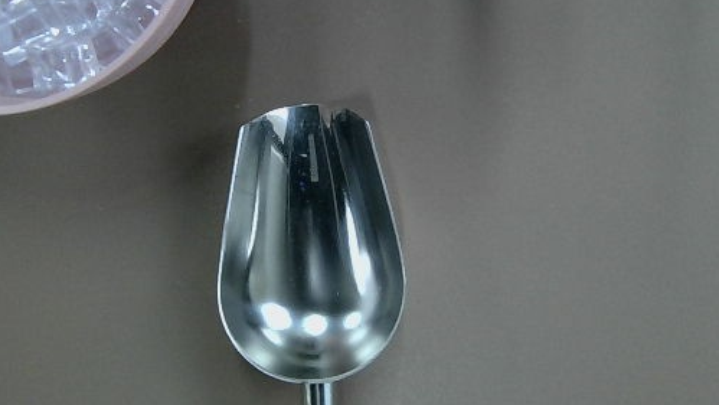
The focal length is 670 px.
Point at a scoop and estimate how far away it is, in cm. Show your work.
Location: (311, 254)
Edges: (225, 330), (394, 330)
Size in the image = 394 - 225 = 169 px
Physical size ≈ 8.6 cm
Depth = focal length · physical size / size in the image = 670 · 8.6 / 169 = 34.1 cm
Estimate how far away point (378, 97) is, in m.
0.372
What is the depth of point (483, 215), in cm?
37.5
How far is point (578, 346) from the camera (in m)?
0.380
